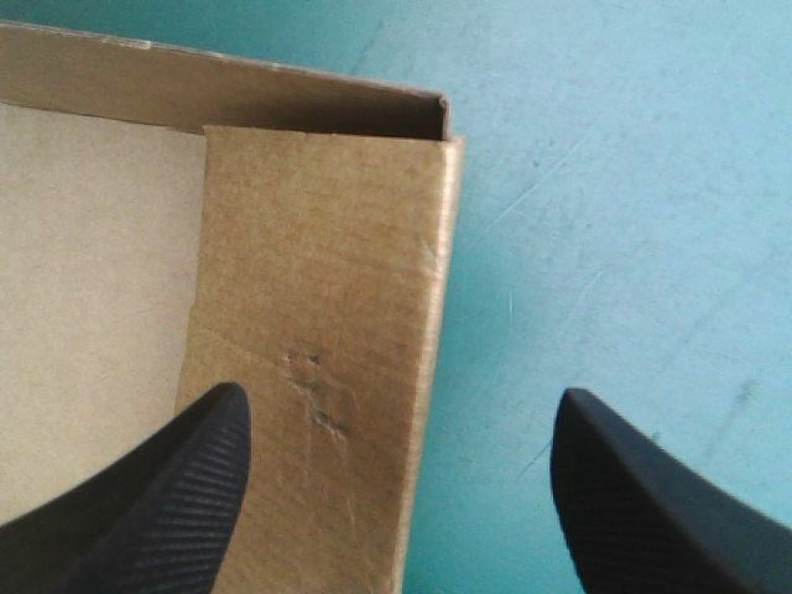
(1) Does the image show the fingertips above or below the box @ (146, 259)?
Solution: Below
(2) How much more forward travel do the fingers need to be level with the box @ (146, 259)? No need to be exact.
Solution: 5 inches
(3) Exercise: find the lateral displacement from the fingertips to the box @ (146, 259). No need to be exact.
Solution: Left: 4 inches
